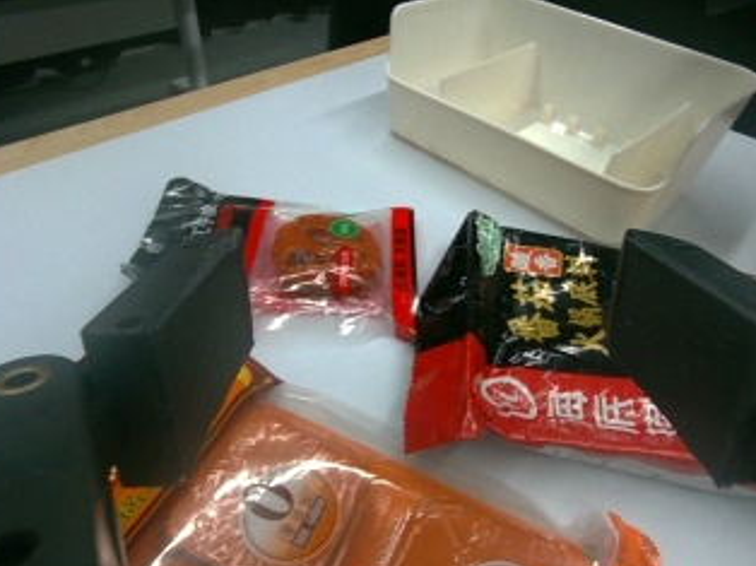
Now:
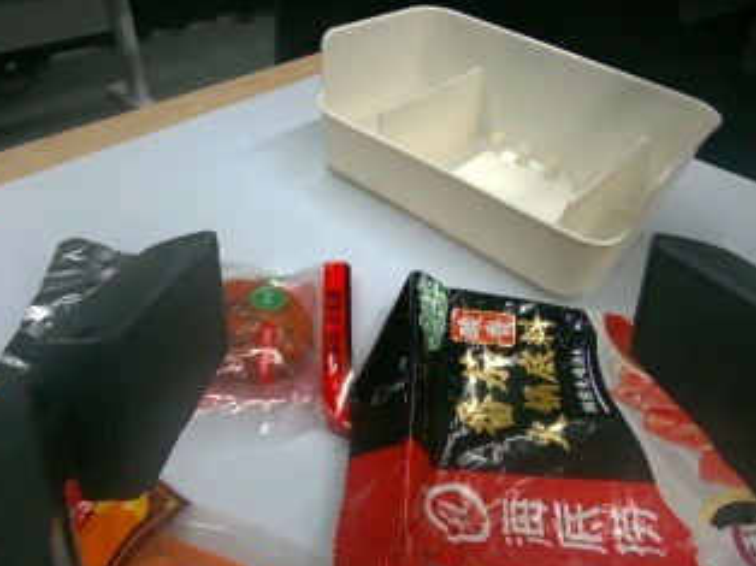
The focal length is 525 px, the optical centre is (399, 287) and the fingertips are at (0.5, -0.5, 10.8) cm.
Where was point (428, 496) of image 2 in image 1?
[484, 384]
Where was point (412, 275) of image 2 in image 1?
[471, 214]
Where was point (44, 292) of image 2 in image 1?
[157, 219]
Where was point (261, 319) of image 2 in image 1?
[339, 244]
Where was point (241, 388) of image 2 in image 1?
[323, 296]
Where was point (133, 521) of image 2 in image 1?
[241, 386]
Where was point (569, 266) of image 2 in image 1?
[613, 212]
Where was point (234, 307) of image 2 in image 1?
[315, 234]
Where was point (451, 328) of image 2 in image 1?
[504, 260]
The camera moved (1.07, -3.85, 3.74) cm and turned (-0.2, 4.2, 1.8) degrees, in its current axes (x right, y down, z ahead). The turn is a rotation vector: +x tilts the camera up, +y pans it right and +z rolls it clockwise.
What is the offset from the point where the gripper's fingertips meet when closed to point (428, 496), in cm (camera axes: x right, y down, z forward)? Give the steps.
Same point in image 1: (484, 384)
Lens distortion: small
Corrected for the turn = (484, 384) rotated by (0.2, -4.2, -1.8) degrees = (448, 379)
Shift in y = 379 − 496 = -117 px
Pixels from centre = 379 − 287 = 92 px
Depth = (focal length × move down − pixels from centre × move ahead) / shift = (525 × (-3.85) − 92 × 3.74) / (-117) = (-2021.25 − 344.08) / (-117) = -2365.33 / (-117) = 20.2 cm
Right of the camera = (x − centre x) × depth / focal length = (428 − 399) × 20.2 / 525 = 1.1 cm
Down from the camera = (y − centre y) × depth / focal length = (496 − 287) × 20.2 / 525 = 8.0 cm
Offset = (right, down, depth) − fingertips = (1.1, 8.0, 20.2) − (0.5, -0.5, 10.8) = (0.6, 8.5, 9.4) cm
Between the fingers? no
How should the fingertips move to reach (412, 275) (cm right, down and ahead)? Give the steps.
Same point in image 1: (471, 214)
Lens distortion: small
Corrected for the turn = (471, 214) rotated by (0.2, -4.2, -1.8) degrees = (430, 211)
Shift in y = 211 − 275 = -64 px
Pixels from centre = 211 − 287 = -76 px
Depth = (focal length × move down − pixels from centre × move ahead) / shift = (525 × (-3.85) − (-76) × 3.74) / (-64) = (-2021.25 − (-284.24)) / (-64) = -1737.01 / (-64) = 27.1 cm
Right of the camera = (x − centre x) × depth / focal length = (412 − 399) × 27.1 / 525 = 0.7 cm
Down from the camera = (y − centre y) × depth / focal length = (275 − 287) × 27.1 / 525 = -0.6 cm
Offset = (right, down, depth) − fingertips = (0.7, -0.6, 27.1) − (0.5, -0.5, 10.8) = (0.2, -0.1, 16.3) cm
Between the fingers? no
